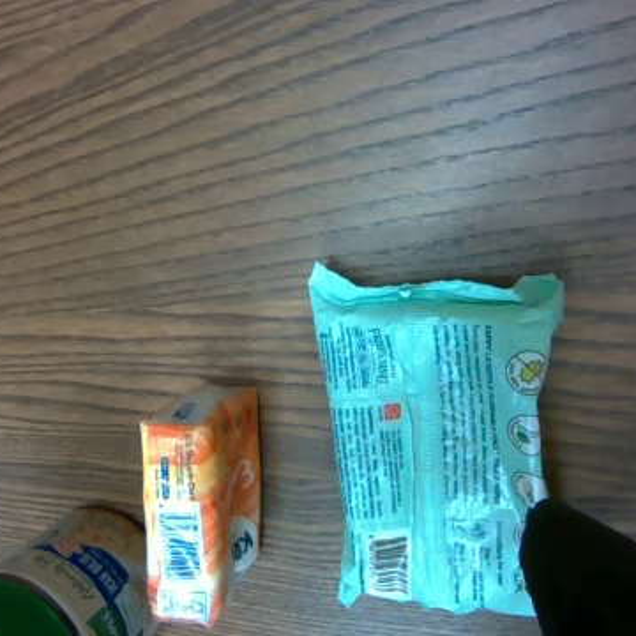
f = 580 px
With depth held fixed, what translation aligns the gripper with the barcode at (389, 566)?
Move 47 mm to the right and 90 mm down to align with the barcode at (389, 566).
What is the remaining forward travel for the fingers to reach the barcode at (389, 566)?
I'd say 73 mm.
